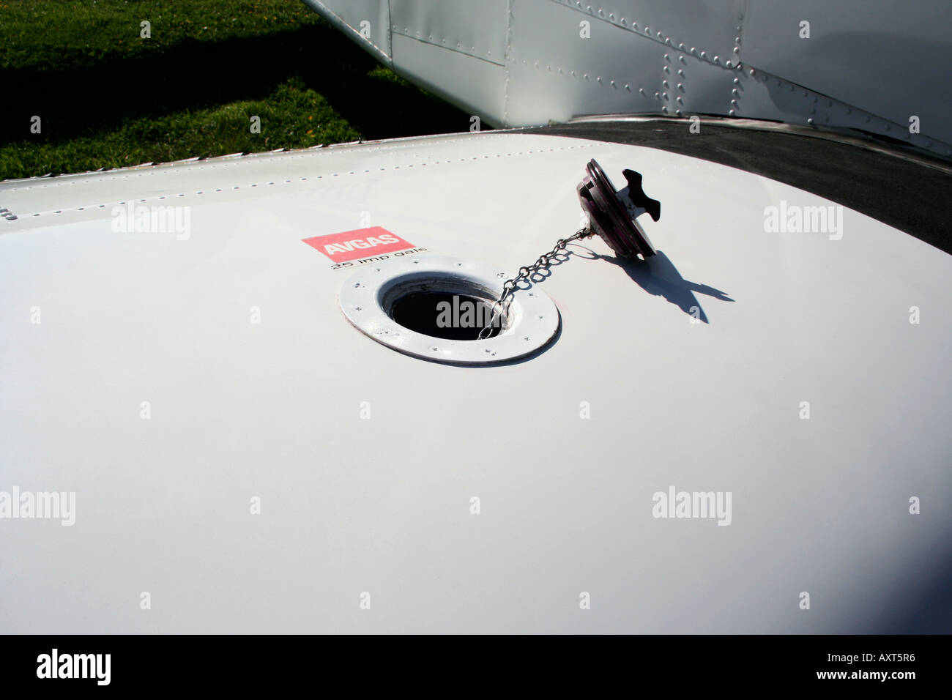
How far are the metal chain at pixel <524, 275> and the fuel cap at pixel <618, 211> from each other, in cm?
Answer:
Estimated: 8.7 cm.
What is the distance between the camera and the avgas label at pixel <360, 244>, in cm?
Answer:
85.2 cm.
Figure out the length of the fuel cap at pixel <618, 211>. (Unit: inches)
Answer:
3.4 in or so.
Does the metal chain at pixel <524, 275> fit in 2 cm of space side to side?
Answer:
yes
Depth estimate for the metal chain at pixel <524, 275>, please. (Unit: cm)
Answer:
Estimated at 82.7 cm.
